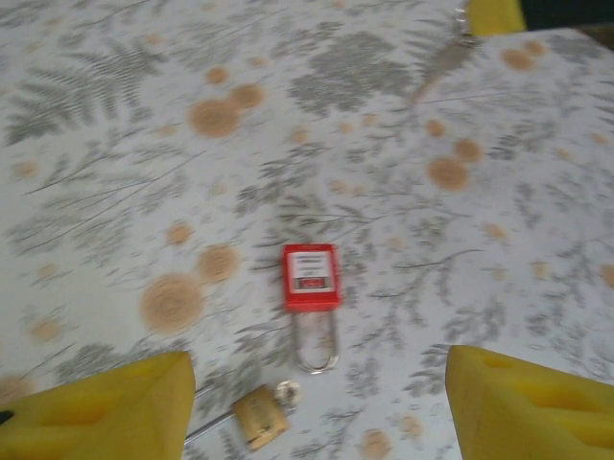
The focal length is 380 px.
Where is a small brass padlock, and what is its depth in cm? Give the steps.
Position in the image: (259, 412)
Edges: (246, 396), (272, 439)
Size in the image = √((272 - 246)² + (439 - 396)²) = 50 px
Real size ≈ 2.9 cm
Distance = focal length × real size / size in the image = 380 × 2.9 / 50 = 22.0 cm
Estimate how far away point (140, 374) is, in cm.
7.9
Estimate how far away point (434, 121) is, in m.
0.377
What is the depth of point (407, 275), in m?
0.292
